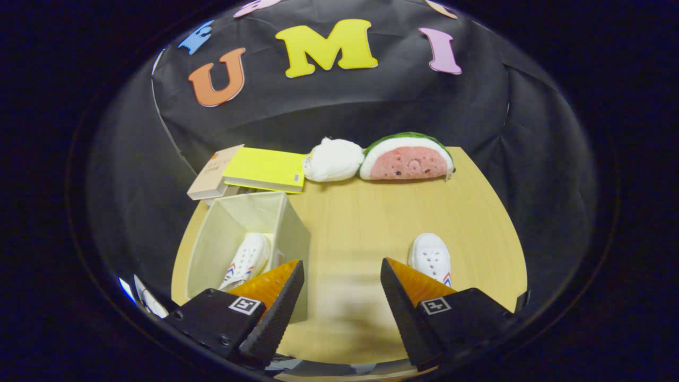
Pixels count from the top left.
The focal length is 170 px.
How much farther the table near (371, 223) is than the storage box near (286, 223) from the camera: 4.8 inches.
